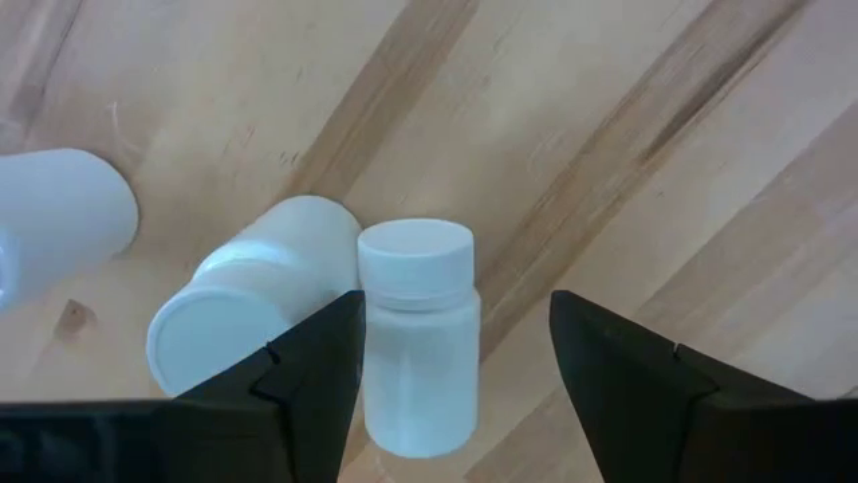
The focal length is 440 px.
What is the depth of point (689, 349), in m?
0.07
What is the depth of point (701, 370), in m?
0.07
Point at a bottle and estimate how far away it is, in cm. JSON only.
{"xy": [416, 252], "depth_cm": 12.4}
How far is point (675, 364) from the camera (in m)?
0.07
